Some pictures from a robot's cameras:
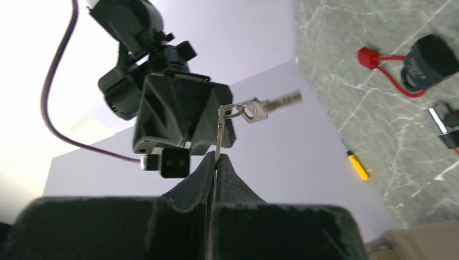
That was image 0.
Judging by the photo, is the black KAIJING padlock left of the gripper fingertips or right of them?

Right.

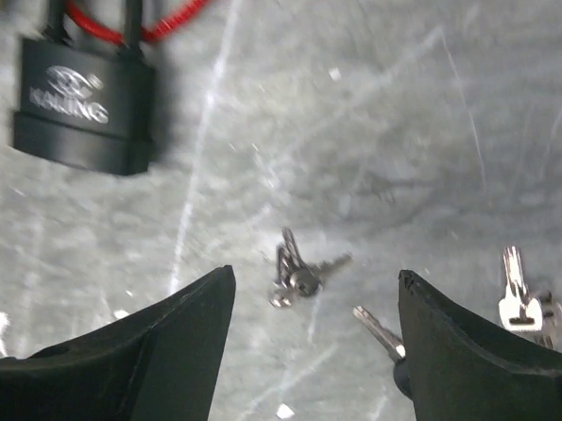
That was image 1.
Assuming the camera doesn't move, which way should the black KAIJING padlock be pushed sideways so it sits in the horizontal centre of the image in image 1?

Right.

